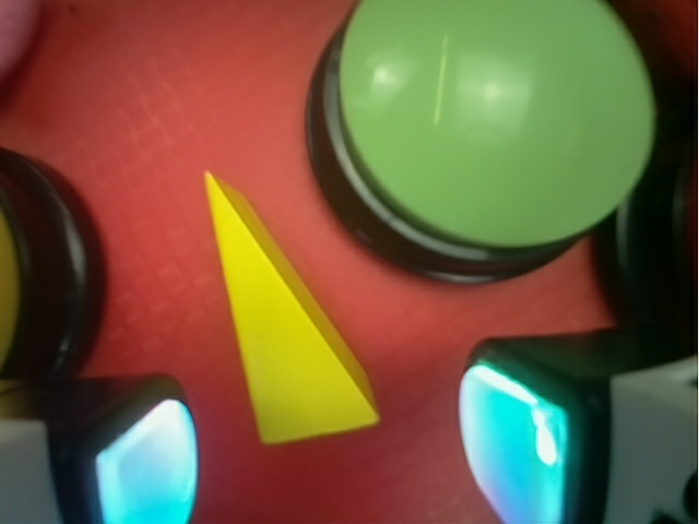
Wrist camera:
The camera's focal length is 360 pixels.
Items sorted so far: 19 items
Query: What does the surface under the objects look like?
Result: It is a red surface with a faint textured pattern.
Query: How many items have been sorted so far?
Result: 19 items
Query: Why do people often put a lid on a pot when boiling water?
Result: A lid keeps the heat in, so the water boils faster.
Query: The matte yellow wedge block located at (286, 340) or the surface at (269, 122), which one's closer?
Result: The matte yellow wedge block located at (286, 340).
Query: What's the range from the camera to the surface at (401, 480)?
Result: Around 10.3 cm.
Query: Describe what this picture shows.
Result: A close-up view from a gripper shows a pointed yellow block lying on a red surface, near a shiny green dome with a black base and other dark, rounded objects, with glowing bluish gripper fingertips at the bottom.
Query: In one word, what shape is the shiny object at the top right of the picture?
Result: Dome
